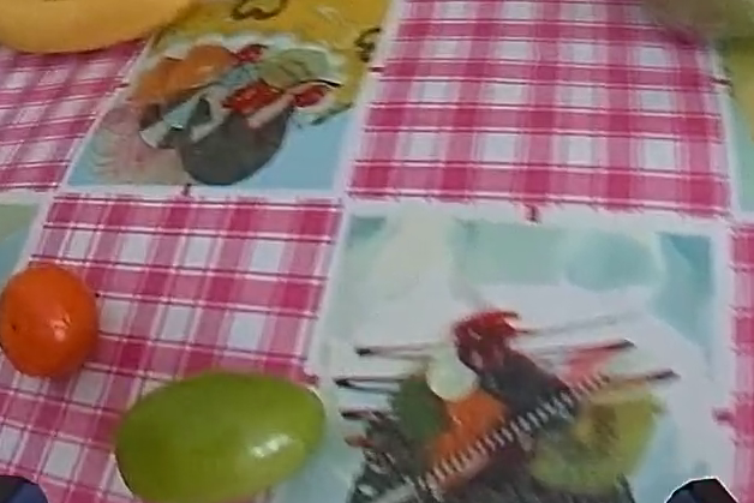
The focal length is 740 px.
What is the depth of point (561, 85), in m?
0.251
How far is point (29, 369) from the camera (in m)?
0.224
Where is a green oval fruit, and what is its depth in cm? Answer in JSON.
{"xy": [220, 437], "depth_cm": 18.2}
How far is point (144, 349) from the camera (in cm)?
23.8
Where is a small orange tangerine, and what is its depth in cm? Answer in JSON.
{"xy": [46, 317], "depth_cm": 22.0}
